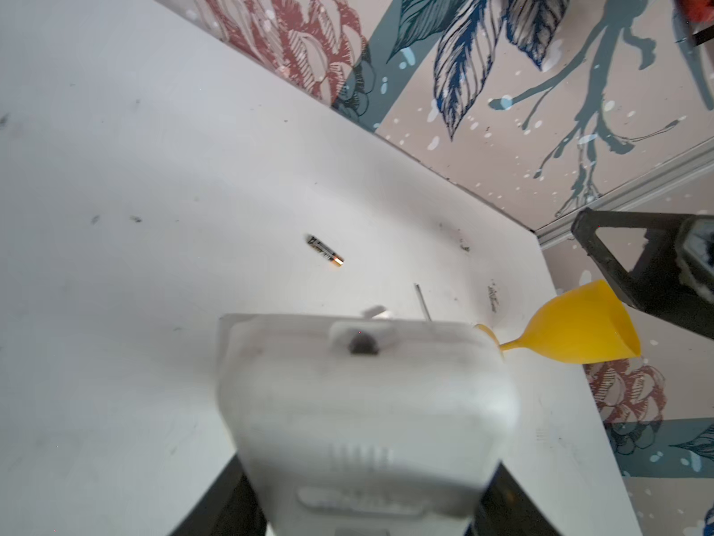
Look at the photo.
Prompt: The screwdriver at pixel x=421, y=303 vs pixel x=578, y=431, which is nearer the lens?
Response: The screwdriver at pixel x=421, y=303

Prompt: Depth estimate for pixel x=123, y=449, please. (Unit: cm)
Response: 18.7 cm

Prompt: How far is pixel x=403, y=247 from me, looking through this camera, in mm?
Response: 422 mm

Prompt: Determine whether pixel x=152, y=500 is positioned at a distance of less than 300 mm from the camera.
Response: Yes

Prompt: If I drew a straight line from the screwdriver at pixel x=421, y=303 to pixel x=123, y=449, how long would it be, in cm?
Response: 31.7 cm

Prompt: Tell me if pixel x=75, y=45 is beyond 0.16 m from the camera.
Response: Yes

